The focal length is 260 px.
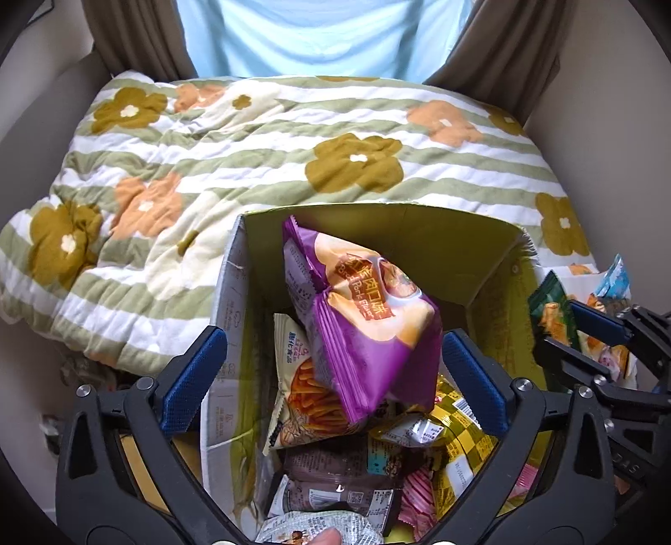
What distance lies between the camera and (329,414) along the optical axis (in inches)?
6.09

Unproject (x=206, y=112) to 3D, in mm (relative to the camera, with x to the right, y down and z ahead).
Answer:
(-421, -474, 672)

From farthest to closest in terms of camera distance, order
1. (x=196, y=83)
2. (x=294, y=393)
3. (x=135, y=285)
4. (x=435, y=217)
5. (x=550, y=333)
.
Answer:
(x=196, y=83)
(x=135, y=285)
(x=435, y=217)
(x=294, y=393)
(x=550, y=333)

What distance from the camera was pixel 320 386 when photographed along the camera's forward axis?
6.31 inches

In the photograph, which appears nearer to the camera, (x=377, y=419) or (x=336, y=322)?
(x=336, y=322)

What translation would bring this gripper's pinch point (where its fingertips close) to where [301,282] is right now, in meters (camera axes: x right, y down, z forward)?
(-0.021, -0.019, 0.033)

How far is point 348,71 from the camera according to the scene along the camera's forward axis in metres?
1.03

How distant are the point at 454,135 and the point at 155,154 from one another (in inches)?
37.41

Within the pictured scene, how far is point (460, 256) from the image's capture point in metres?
0.23

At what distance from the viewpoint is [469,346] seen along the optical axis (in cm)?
8.7

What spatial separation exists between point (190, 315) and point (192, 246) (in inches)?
6.21

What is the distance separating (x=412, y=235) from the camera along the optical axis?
0.21 m

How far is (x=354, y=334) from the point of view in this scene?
0.12m

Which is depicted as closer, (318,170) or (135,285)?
(135,285)

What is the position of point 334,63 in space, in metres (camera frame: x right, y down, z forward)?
(-0.004, -0.941, 0.997)

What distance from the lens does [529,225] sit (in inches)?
22.85

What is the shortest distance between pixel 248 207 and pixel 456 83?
3.602 feet

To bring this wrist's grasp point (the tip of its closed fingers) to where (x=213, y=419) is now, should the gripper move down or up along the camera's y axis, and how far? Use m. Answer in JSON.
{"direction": "down", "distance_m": 0.056}

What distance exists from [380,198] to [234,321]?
0.48 metres

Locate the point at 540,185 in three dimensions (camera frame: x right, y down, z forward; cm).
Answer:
(71.3, -25.3, 66.2)

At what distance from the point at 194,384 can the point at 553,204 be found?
98.3 centimetres

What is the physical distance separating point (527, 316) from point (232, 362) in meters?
0.24

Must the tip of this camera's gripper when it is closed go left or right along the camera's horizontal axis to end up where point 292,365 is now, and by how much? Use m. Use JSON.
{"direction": "left", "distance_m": 0.030}

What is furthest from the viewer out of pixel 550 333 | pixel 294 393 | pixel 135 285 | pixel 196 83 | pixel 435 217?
pixel 196 83

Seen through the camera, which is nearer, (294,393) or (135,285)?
(294,393)

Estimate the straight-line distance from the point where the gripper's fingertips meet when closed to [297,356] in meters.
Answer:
0.06

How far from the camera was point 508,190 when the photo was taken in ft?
2.10
